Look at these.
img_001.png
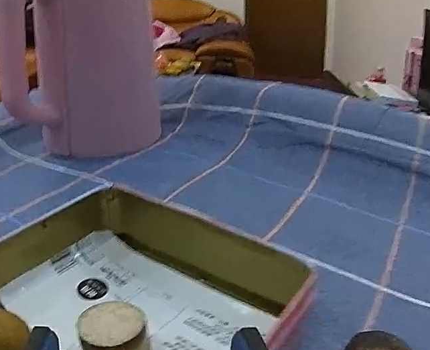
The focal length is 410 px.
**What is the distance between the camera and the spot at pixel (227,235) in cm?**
22.2 cm

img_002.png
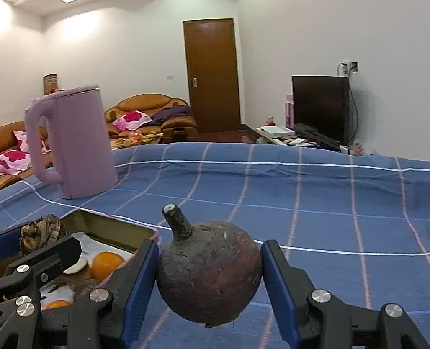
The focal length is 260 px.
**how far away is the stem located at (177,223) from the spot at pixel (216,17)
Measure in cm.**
473.8 cm

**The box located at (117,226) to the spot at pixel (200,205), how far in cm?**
14.8 cm

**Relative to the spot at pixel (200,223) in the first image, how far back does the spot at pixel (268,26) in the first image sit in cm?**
396.4 cm

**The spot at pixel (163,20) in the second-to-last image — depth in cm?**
372.4 cm

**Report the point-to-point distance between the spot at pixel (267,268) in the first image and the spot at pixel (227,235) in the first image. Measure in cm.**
2.9 cm

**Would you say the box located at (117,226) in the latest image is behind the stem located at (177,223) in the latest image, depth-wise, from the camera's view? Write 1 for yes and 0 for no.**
1

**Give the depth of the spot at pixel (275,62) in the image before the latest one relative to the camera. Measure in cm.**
436.6 cm

